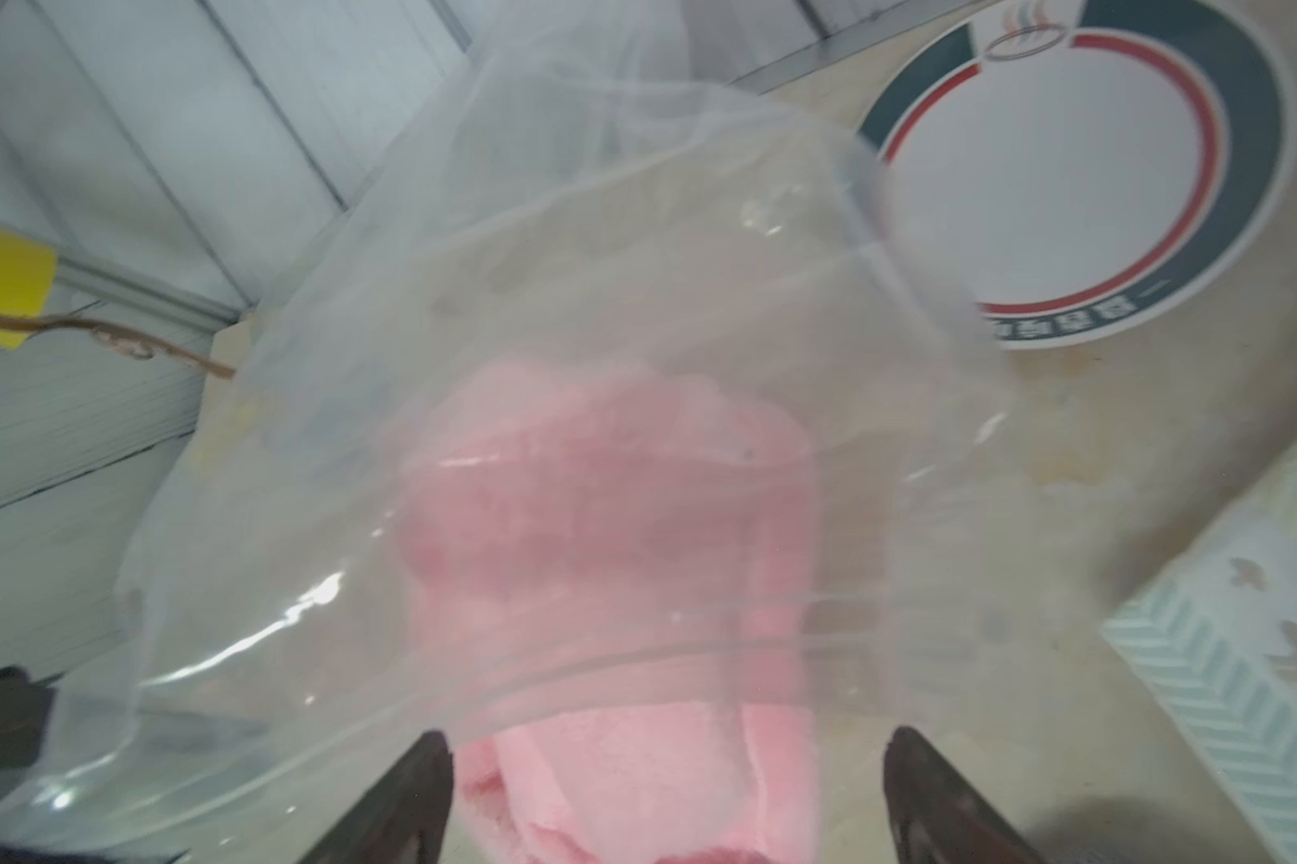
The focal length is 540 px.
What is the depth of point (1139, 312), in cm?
22.2
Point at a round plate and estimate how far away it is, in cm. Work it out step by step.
Pixel: (1082, 134)
Opposite edges: (996, 5), (1186, 298)
Apparent size = sqrt((1186 - 996)^2 + (298 - 5)^2) = 349 px
Actual size: about 16.8 cm
Distance = focal length * actual size / apparent size = 540 * 16.8 / 349 = 26.0 cm
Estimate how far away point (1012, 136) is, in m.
0.268
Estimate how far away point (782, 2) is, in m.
0.336
